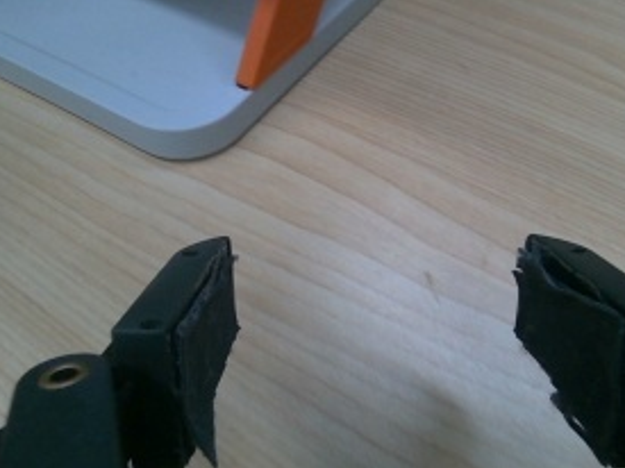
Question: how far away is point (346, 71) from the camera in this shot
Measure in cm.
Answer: It's about 19.1 centimeters away.

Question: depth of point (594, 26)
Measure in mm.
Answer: It's roughly 210 millimeters from the lens.

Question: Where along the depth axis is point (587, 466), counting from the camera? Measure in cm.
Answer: Maybe 11.2 centimeters.

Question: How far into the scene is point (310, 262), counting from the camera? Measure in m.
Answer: Around 0.143 meters.

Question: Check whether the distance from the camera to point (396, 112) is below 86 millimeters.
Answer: Nope

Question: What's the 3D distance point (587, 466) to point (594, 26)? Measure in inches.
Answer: Best guess: 7.3 inches.

